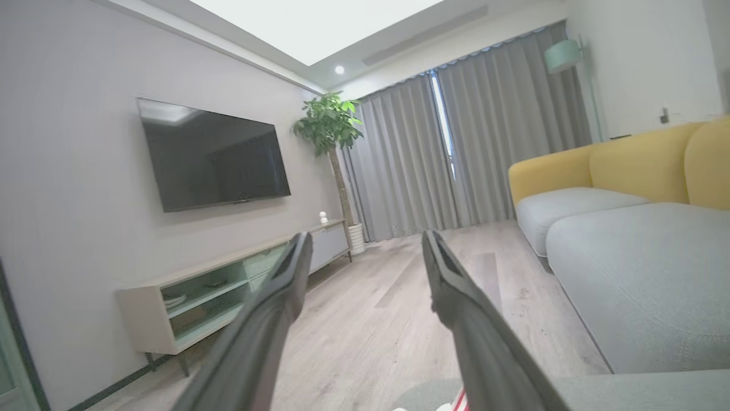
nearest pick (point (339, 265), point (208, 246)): point (208, 246)
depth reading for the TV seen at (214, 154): 208 cm
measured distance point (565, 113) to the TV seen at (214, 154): 360 cm
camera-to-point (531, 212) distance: 183 cm
